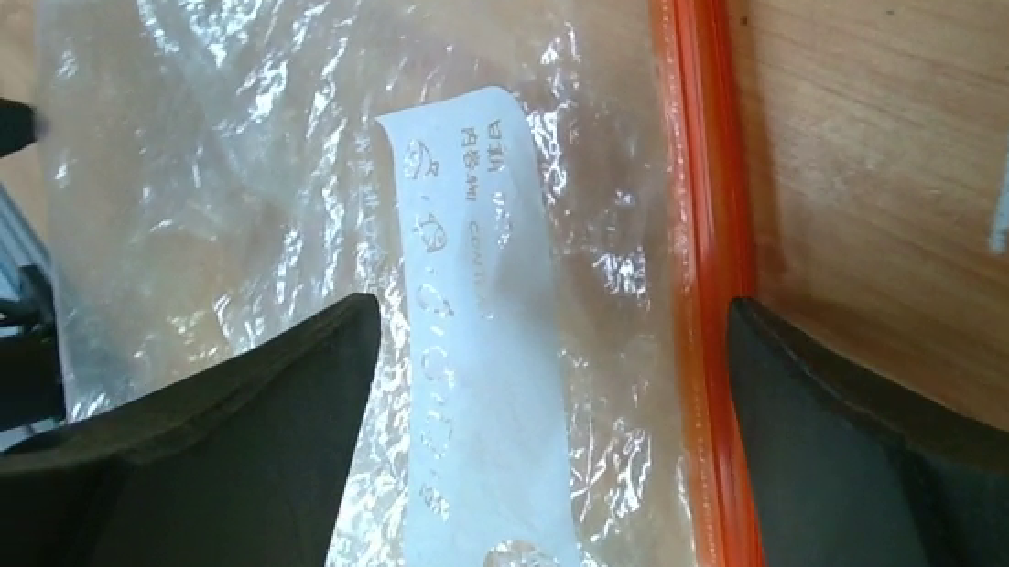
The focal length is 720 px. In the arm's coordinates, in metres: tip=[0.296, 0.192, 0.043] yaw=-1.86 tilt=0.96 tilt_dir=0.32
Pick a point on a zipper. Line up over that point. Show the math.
Zipper: pixel (693, 61)
Going straight down, the gripper lands at: (626, 291)
Offset right in the image ≈ 0.019 m
Offset up in the image ≈ 0.053 m
Image right, in the arm's axes = (cos(yaw), sin(yaw)) = (cos(-1.86), sin(-1.86)) = (-0.285, -0.958)
Image up, in the arm's axes = (-sin(yaw), cos(yaw)) = (0.958, -0.285)
Move = offset right × image right + offset up × image up = 0.019 × (-0.285, -0.958) + 0.053 × (0.958, -0.285) = (0.045, -0.033) m
Goal = tip + move = (0.296, 0.192) + (0.045, -0.033) = (0.341, 0.159) m
Distance to move = √(0.045² + (-0.033)²) = 0.056 m
Already lined up (within 0.02 m)? 0.056 ≥ 0.02, so no
